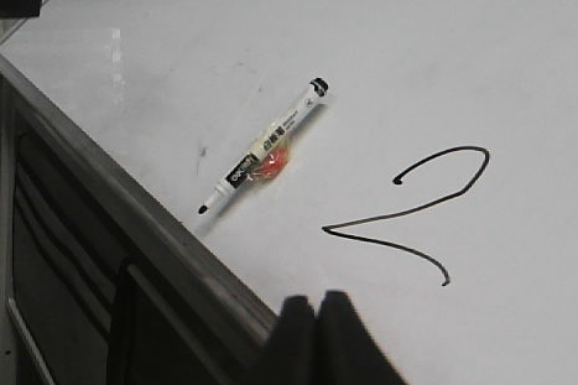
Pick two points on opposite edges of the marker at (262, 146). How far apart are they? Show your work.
True size ~ 13.6 cm
Opposite edges: (199, 213), (324, 82)
Size in pixels = sqrt((324 - 199)**2 + (213 - 82)**2) = 181 px
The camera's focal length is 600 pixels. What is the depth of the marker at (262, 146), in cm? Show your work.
Distance = focal length * true size / size in pixels = 600 * 13.6 / 181 = 45.1 cm
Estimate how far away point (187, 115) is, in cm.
56.2
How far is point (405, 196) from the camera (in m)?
0.396
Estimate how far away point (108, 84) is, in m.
0.662
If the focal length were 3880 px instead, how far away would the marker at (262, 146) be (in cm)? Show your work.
Distance = focal length * true size / size in pixels = 3880 * 13.6 / 181 = 291.5 cm
